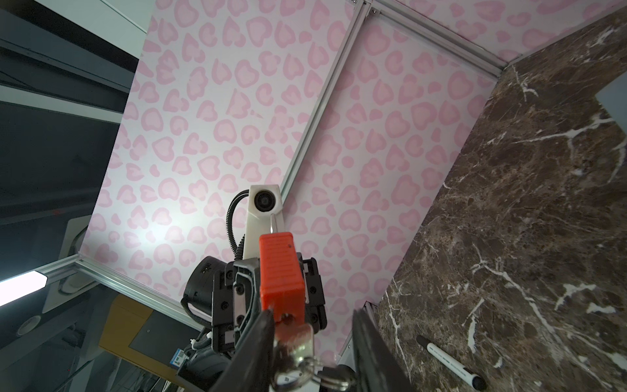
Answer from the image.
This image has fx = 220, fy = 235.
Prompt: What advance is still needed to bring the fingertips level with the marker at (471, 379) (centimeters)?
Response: 9.7 centimeters

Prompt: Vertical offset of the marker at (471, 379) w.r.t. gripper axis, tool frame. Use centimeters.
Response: 25.1 centimeters down

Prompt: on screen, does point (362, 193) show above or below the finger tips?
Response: above

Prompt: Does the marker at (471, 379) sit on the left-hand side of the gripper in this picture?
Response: no

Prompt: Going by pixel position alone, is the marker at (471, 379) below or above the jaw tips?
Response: below

